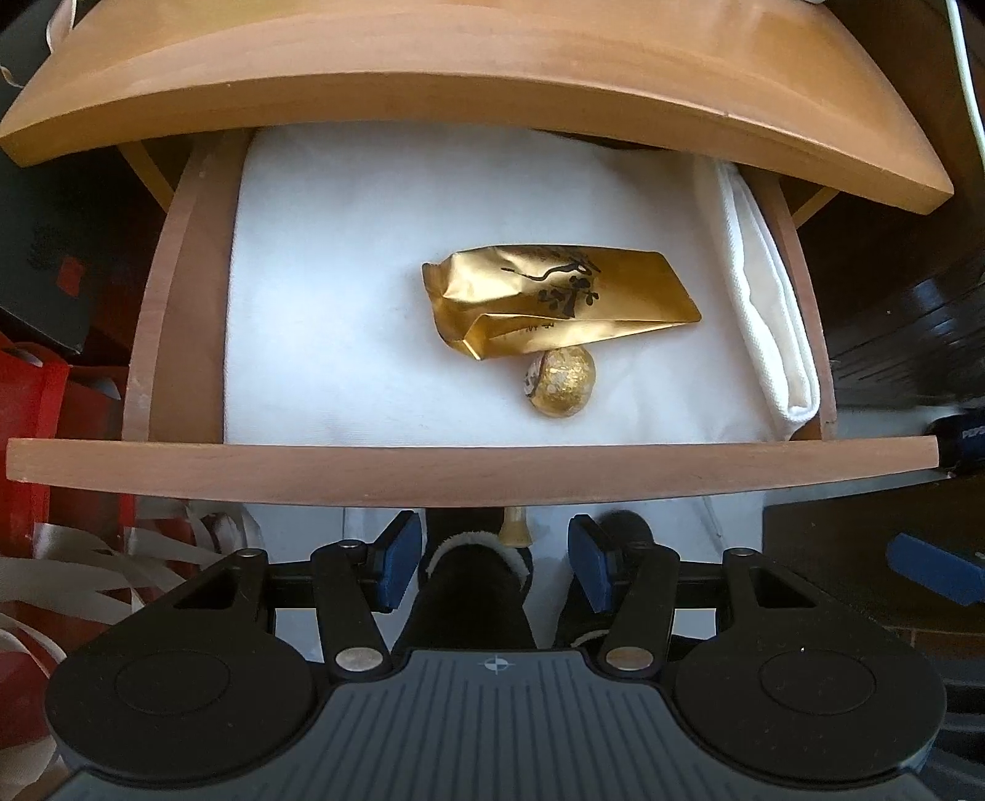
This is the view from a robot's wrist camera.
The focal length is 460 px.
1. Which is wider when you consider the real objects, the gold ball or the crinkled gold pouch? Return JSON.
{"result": "crinkled gold pouch"}
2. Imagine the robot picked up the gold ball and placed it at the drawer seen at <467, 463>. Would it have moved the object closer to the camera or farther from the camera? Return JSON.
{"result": "closer"}
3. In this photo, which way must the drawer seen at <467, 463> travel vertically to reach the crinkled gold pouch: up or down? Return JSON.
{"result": "up"}
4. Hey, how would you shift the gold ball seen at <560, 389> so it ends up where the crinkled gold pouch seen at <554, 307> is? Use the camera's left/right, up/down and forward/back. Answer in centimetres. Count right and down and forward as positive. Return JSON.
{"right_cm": -0.3, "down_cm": -3.7, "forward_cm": -0.8}
